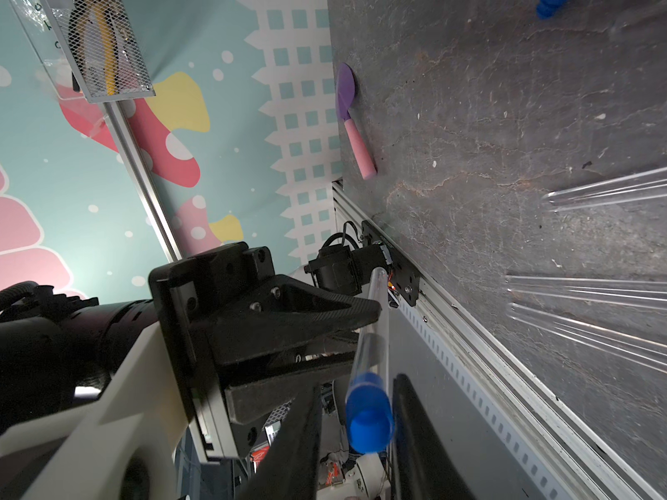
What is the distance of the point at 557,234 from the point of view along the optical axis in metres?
0.21

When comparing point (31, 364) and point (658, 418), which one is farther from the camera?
point (658, 418)

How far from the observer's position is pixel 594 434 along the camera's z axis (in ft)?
0.73

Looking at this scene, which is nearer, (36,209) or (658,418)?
(658,418)

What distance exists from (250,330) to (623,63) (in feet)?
0.81

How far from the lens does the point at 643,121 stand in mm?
145

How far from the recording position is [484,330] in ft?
1.06

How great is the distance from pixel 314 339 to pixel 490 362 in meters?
0.29

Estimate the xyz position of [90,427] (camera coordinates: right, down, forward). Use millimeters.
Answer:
(-70, 48, 89)

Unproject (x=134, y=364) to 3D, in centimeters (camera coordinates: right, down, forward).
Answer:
(-7.6, 4.1, 11.5)

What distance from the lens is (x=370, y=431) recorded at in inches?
3.39

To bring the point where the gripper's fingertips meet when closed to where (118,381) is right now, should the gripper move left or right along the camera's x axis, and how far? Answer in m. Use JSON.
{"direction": "left", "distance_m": 0.084}

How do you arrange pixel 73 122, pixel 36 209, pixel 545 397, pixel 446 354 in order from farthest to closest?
pixel 36 209, pixel 73 122, pixel 446 354, pixel 545 397

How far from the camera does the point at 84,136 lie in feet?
1.83

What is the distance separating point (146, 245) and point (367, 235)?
1.681 feet

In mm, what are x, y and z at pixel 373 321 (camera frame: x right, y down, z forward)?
(20, 32, 138)

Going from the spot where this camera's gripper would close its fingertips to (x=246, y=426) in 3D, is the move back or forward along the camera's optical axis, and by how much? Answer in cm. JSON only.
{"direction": "forward", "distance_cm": 5.4}

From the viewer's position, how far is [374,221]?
0.55 metres

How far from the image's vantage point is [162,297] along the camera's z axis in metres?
0.14

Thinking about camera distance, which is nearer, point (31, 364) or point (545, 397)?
point (31, 364)

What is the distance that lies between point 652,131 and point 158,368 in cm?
28.0

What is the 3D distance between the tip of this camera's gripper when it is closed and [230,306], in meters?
0.09

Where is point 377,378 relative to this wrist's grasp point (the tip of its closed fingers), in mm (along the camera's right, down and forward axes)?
(8, -7, 1)

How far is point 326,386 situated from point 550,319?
57.2 centimetres

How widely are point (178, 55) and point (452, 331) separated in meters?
0.67

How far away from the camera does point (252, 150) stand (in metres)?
0.66

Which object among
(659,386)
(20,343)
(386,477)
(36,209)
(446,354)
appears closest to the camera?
(20,343)
